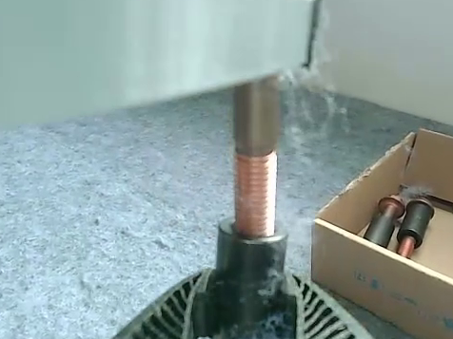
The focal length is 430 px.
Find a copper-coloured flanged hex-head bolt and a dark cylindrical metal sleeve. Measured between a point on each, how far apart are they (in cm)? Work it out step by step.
Copper-coloured flanged hex-head bolt: pixel (391, 208), depth ≈ 32.4 cm
Dark cylindrical metal sleeve: pixel (247, 281), depth ≈ 10.7 cm
Offset in the image plane ≈ 9.7 cm
Depth offset = 32.4 - 10.7 = 21.7 cm
Distance = √(offset in the image plane² + depth offset²) = √(9.7² + 21.7²) = 23.8 cm
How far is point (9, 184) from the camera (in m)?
0.400
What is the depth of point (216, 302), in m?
0.112
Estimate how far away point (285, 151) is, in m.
0.435
